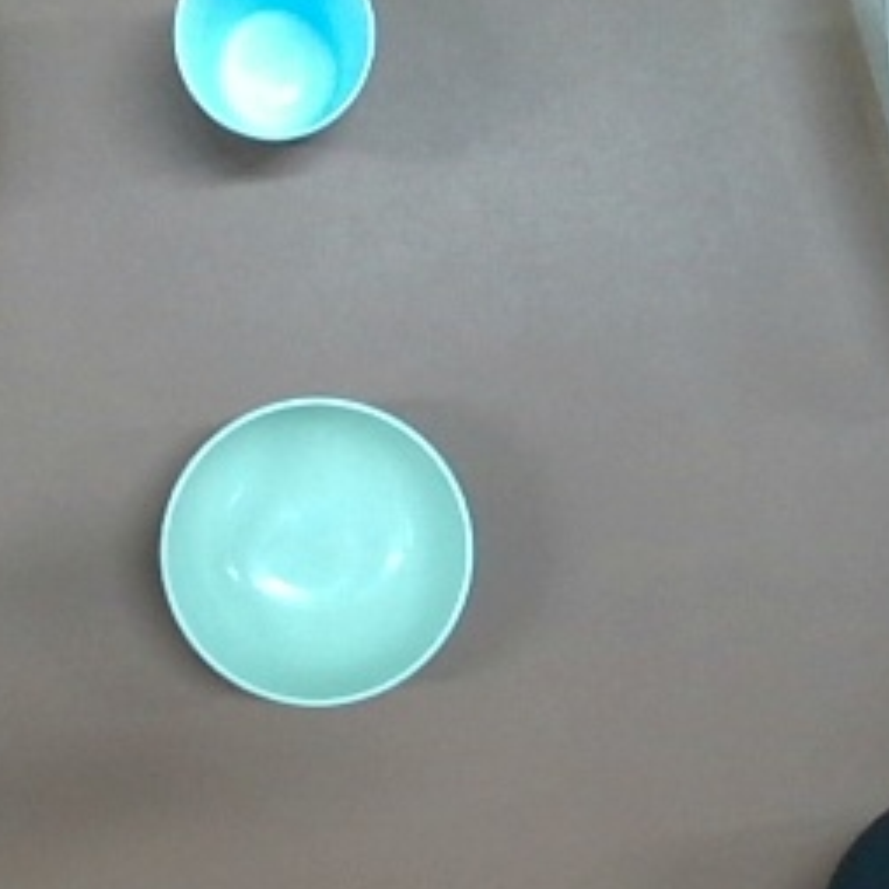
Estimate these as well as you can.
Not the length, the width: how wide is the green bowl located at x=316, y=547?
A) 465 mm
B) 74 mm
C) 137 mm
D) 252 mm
C
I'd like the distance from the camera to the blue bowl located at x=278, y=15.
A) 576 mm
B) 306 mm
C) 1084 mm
A
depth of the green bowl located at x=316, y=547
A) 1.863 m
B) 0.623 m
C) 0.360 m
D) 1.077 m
B
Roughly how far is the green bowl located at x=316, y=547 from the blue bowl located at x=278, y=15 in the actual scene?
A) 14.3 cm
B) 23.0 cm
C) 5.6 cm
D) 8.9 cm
B
